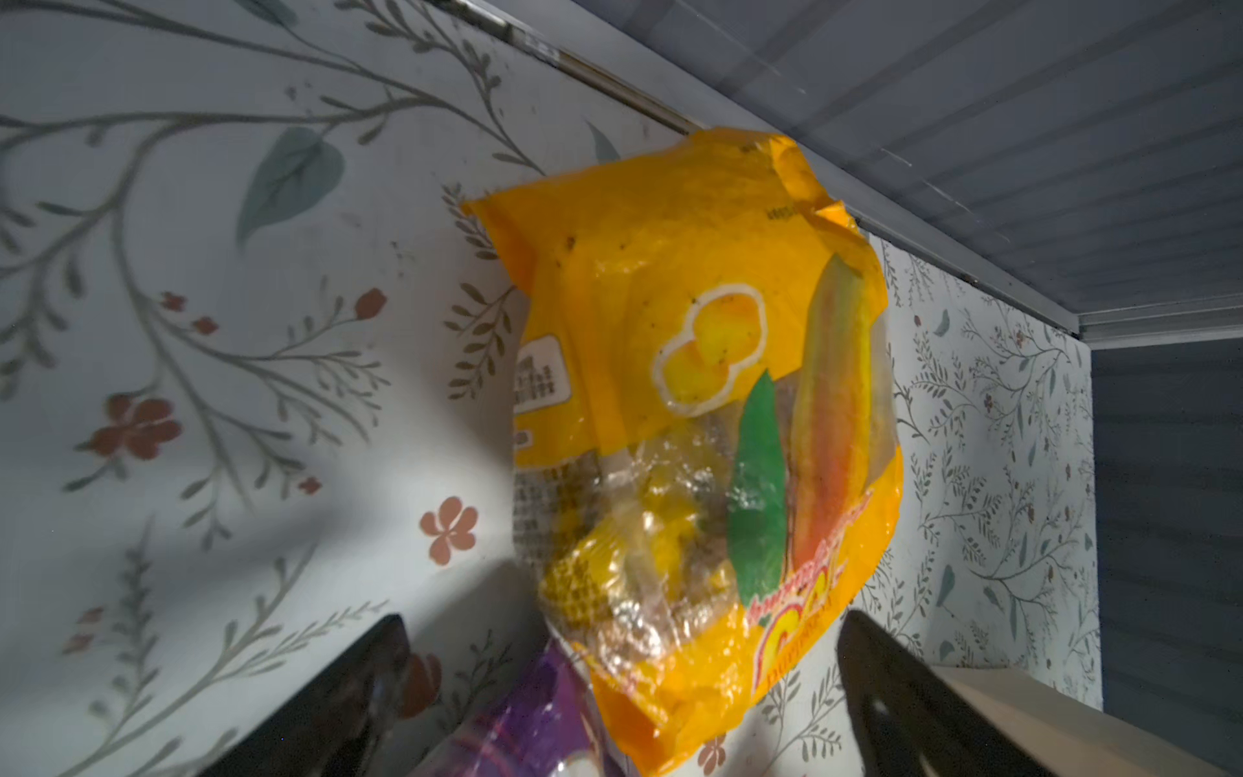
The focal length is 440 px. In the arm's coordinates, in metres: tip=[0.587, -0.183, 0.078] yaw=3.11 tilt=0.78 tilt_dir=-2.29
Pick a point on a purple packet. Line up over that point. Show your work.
Purple packet: pixel (537, 735)
Going straight down, the gripper lands at: (605, 631)
Offset right in the image: about -0.006 m
Offset up in the image: about -0.028 m
Image right, in the arm's axes = (cos(yaw), sin(yaw)) = (cos(3.11), sin(3.11)) = (-1.000, 0.032)
Image up, in the arm's axes = (-sin(yaw), cos(yaw)) = (-0.032, -1.000)
Move = offset right * image right + offset up * image up = -0.006 * (-1.000, 0.032) + (-0.028) * (-0.032, -1.000) = (0.007, 0.028) m
Goal = tip + move = (0.587, -0.183) + (0.007, 0.028) = (0.594, -0.155) m
Length of the move = sqrt(0.007^2 + 0.028^2) = 0.029 m
Lined up before moving (within 0.02 m)? 0.029 >= 0.02, so no
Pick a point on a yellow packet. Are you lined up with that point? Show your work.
Yellow packet: pixel (709, 457)
Going straight down, the gripper lands at: (605, 631)
Offset right in the image: about 0.022 m
Offset up in the image: about 0.037 m
Image right, in the arm's axes = (cos(yaw), sin(yaw)) = (cos(3.11), sin(3.11)) = (-1.000, 0.032)
Image up, in the arm's axes = (-sin(yaw), cos(yaw)) = (-0.032, -1.000)
Move = offset right * image right + offset up * image up = 0.022 * (-1.000, 0.032) + 0.037 * (-0.032, -1.000) = (-0.023, -0.036) m
Goal = tip + move = (0.587, -0.183) + (-0.023, -0.036) = (0.564, -0.219) m
Length of the move = sqrt((-0.023)^2 + (-0.036)^2) = 0.043 m
Lined up (within 0.02 m)? 0.043 >= 0.02, so no
